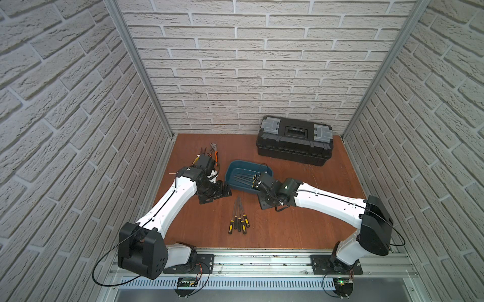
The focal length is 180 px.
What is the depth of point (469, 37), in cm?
55.4
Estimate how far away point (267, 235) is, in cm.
83.2
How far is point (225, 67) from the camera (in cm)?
91.6
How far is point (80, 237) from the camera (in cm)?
59.9
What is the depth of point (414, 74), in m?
0.745
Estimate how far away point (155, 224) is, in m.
0.430
